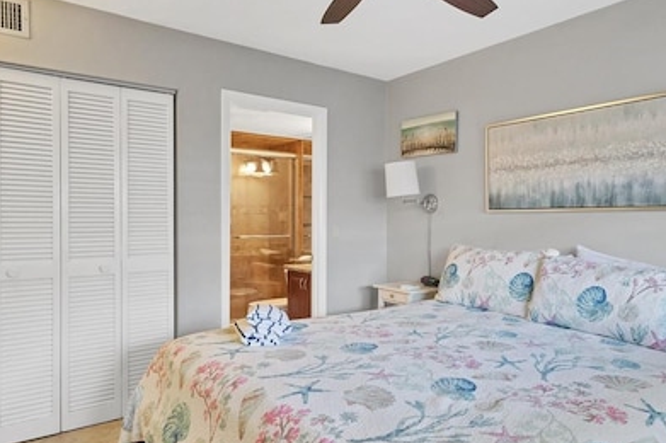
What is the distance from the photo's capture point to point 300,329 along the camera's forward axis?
7.59 feet

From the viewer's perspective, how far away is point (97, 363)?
10.2ft

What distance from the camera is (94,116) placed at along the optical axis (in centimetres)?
309

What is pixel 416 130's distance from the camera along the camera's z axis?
12.9ft

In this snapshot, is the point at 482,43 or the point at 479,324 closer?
the point at 479,324

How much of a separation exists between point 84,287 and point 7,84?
119 centimetres

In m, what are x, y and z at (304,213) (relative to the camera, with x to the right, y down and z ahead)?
(-0.35, -0.09, 6.58)

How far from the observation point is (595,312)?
6.83 ft

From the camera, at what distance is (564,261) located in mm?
2400

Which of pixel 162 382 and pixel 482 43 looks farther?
pixel 482 43

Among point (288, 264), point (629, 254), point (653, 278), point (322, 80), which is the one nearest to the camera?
point (653, 278)

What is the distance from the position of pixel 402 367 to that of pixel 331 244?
90.6 inches

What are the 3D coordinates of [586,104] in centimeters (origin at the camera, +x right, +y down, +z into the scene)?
(153, -70, 270)

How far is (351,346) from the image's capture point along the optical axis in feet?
6.57

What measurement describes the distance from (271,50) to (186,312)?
1956 mm

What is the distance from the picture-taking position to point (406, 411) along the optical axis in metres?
1.33

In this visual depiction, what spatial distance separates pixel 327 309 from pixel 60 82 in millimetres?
2352

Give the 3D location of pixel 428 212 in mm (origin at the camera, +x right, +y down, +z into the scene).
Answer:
(799, -72, 3843)

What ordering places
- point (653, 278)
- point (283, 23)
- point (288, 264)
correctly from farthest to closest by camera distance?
point (288, 264), point (283, 23), point (653, 278)

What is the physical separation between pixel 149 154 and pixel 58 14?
34.5 inches

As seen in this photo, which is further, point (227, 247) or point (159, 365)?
point (227, 247)

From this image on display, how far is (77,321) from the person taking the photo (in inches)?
120

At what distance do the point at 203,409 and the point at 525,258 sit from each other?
1883 millimetres
